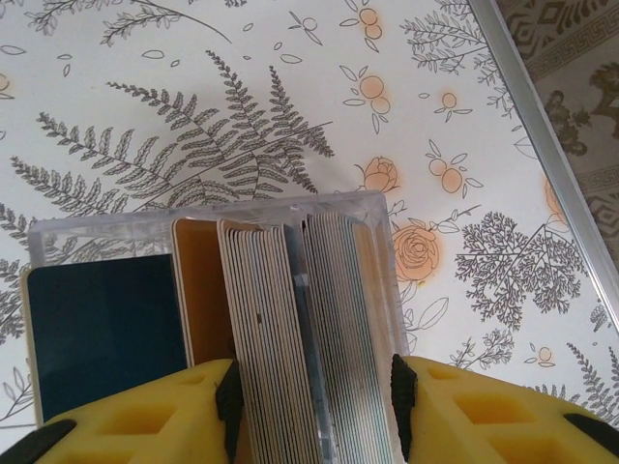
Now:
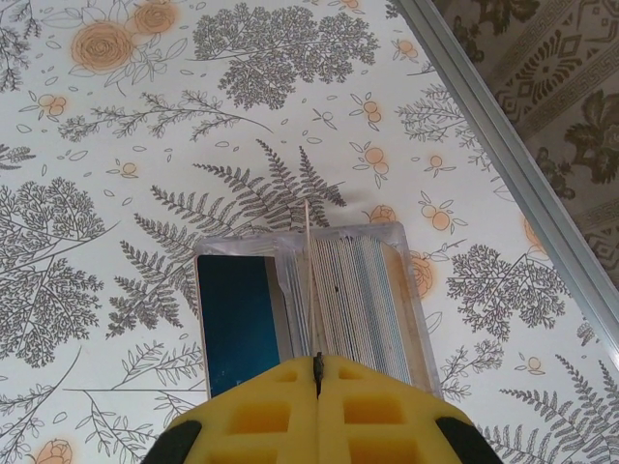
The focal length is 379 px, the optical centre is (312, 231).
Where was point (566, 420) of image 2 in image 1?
hidden
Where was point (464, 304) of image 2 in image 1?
[474, 287]
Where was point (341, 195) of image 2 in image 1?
[327, 141]
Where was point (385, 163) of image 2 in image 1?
[385, 99]
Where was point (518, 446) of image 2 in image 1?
hidden
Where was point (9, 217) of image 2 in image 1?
out of view
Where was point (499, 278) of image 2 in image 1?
[514, 255]
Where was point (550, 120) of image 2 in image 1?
[578, 56]
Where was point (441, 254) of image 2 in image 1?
[450, 224]
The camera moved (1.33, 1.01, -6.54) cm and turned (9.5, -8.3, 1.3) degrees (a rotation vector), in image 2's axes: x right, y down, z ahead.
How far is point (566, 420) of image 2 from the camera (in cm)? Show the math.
Same point in image 1: hidden, so can't triangulate
Depth ≈ 22.0 cm
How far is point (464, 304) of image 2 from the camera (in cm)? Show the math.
Same point in image 1: (474, 287)
Lens distortion: small
Without the rotation = (474, 287) rotated by (-9.5, 8.3, -1.3) degrees = (555, 356)
Shift in x = 555 - 464 = 91 px
Pixels from centre = 555 - 312 = 243 px
Depth = (focal length × move right - pixels from centre × move ahead) / shift = (379 × 1.33 - 243 × (-6.54)) / 91 = (504.07 - (-1589.22)) / 91 = 2093.29 / 91 = 23.0 cm
